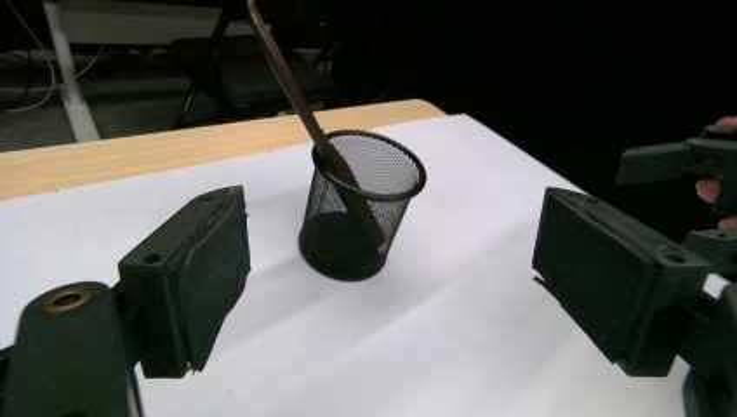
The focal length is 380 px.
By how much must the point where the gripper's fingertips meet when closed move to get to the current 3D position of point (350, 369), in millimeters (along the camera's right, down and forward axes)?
(-23, 111, 154)

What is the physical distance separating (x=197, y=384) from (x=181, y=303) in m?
0.198

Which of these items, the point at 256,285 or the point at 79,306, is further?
the point at 256,285

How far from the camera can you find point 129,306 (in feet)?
0.227

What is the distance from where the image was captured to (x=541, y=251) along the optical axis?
102mm

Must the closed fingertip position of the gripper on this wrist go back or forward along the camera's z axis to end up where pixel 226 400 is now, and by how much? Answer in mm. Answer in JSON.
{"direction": "forward", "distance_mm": 118}

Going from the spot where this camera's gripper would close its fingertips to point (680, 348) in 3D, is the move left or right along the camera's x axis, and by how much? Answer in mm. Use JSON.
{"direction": "right", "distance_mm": 49}

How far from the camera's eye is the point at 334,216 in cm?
28.3

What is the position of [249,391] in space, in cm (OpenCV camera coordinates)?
(-7.5, 11.6, 23.7)

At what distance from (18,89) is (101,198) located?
1.627 meters

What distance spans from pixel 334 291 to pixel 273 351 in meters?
0.071

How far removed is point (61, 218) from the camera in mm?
296

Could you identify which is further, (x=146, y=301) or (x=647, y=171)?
(x=647, y=171)

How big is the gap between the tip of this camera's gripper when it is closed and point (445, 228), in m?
0.313

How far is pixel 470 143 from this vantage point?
0.593 meters

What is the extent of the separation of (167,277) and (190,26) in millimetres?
1723

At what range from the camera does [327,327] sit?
0.938 feet

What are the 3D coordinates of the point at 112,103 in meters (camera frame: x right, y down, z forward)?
(-1.055, -0.434, 1.540)

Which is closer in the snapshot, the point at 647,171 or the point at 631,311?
the point at 631,311

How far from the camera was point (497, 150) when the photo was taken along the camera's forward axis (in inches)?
23.64

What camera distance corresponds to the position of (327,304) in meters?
0.301

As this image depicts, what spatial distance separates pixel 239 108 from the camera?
1.004m

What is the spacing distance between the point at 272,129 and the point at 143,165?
0.173m

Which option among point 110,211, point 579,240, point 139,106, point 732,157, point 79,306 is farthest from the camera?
point 139,106

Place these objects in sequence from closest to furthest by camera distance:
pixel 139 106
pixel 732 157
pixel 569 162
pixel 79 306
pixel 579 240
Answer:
1. pixel 79 306
2. pixel 579 240
3. pixel 732 157
4. pixel 569 162
5. pixel 139 106

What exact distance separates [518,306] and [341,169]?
0.216 meters

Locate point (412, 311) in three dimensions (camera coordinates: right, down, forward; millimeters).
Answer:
(37, 87, 317)
